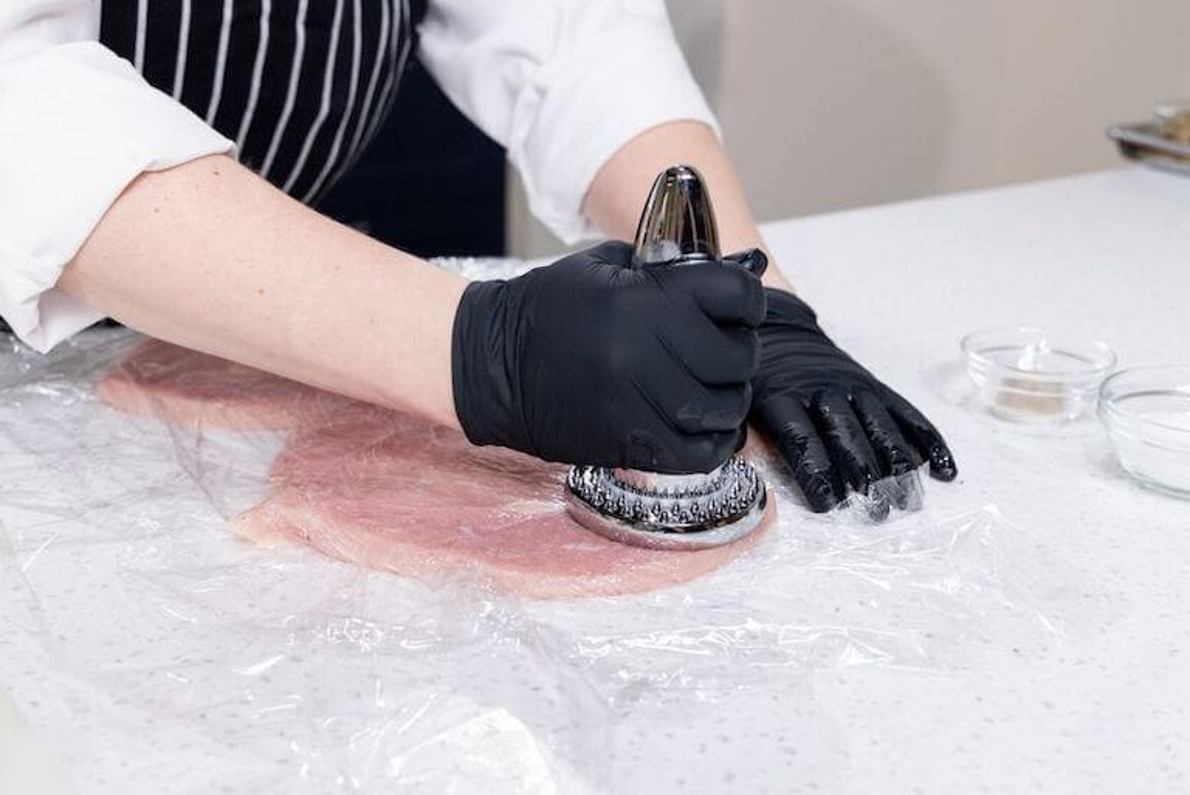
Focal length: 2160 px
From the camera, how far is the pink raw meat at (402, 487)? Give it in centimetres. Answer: 97
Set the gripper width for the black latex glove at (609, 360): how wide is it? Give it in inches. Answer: 4
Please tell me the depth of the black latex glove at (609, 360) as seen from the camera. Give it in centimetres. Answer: 90
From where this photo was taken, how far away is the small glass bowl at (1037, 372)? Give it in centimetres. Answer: 110
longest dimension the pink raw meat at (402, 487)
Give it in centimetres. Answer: 28
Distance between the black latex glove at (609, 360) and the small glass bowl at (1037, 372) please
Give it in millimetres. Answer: 294
